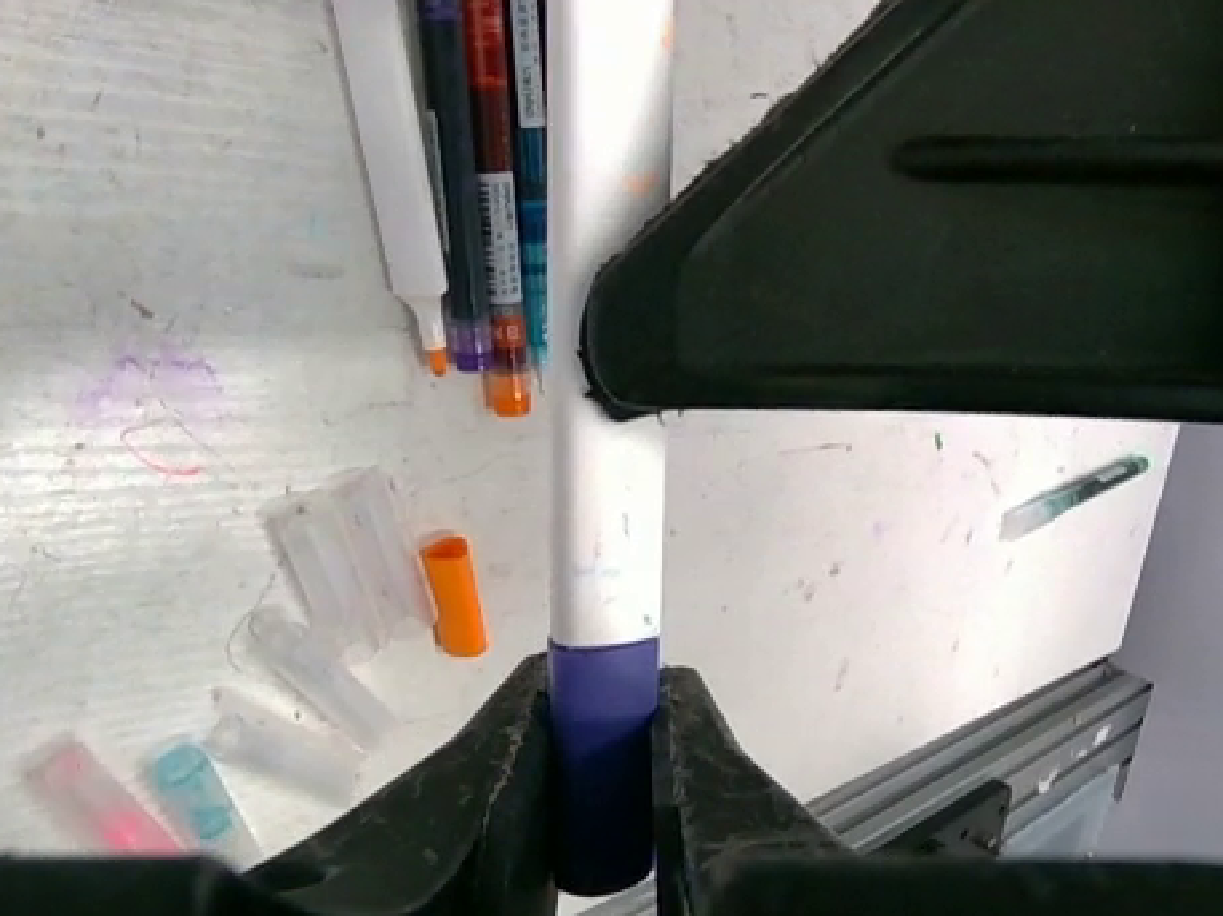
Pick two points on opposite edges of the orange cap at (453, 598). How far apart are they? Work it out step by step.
Real span ≈ 3.2 cm
Endpoints: (442, 537), (465, 656)
Apparent span = √((465 - 442)² + (656 - 537)²) = 121 px
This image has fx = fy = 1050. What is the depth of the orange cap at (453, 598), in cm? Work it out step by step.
Distance from the camera = focal length · real span / apparent span = 1050 · 3.2 / 121 = 27.8 cm
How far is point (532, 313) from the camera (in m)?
0.258
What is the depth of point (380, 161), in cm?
21.9
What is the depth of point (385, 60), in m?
0.209
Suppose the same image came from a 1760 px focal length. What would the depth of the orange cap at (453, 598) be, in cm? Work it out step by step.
Distance from the camera = focal length · real span / apparent span = 1760 · 3.2 / 121 = 46.5 cm
